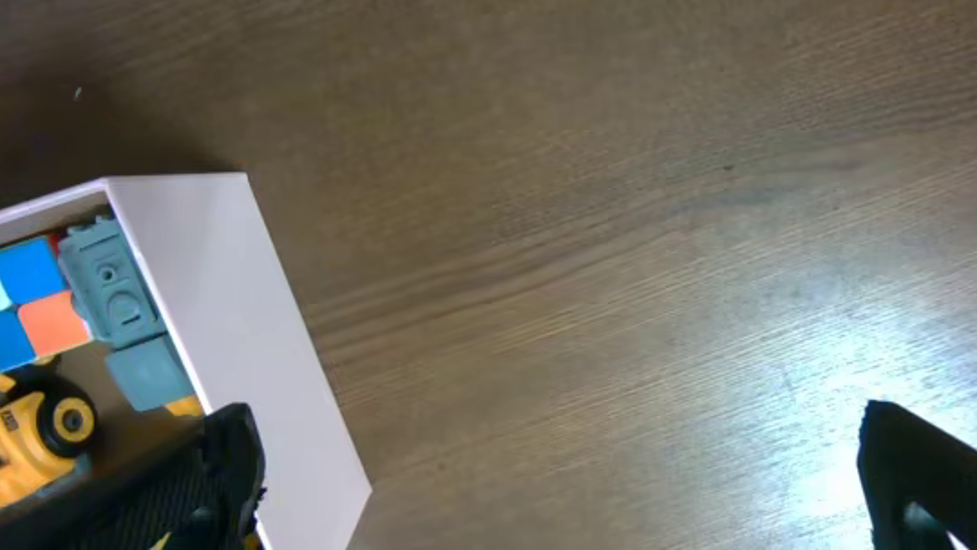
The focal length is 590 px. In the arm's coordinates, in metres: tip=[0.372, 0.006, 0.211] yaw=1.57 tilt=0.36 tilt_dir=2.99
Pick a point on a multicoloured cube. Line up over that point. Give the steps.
Multicoloured cube: pixel (29, 326)
Going straight down, the gripper lands at: (523, 256)
Offset right in the image: about -0.217 m
Offset up in the image: about -0.024 m
Image right, in the arm's axes = (cos(yaw), sin(yaw)) = (cos(1.57), sin(1.57)) = (0.001, 1.000)
Image up, in the arm's axes = (-sin(yaw), cos(yaw)) = (-1.000, 0.001)
Move = offset right * image right + offset up * image up = -0.217 * (0.001, 1.000) + (-0.024) * (-1.000, 0.001) = (0.024, -0.217) m
Goal = tip + move = (0.372, 0.006) + (0.024, -0.217) = (0.396, -0.211) m
Length of the move = sqrt(0.024^2 + (-0.217)^2) = 0.218 m
Lined up before moving (within 0.02 m)? 0.218 >= 0.02, so no
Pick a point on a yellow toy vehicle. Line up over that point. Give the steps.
Yellow toy vehicle: pixel (33, 433)
Going straight down, the gripper lands at: (523, 256)
Offset right in the image: about -0.232 m
Offset up in the image: about -0.079 m
Image right, in the arm's axes = (cos(yaw), sin(yaw)) = (cos(1.57), sin(1.57)) = (0.001, 1.000)
Image up, in the arm's axes = (-sin(yaw), cos(yaw)) = (-1.000, 0.001)
Move = offset right * image right + offset up * image up = -0.232 * (0.001, 1.000) + (-0.079) * (-1.000, 0.001) = (0.079, -0.232) m
Goal = tip + move = (0.372, 0.006) + (0.079, -0.232) = (0.451, -0.226) m
Length of the move = sqrt(0.079^2 + (-0.232)^2) = 0.245 m
Lined up before moving (within 0.02 m)? 0.245 >= 0.02, so no
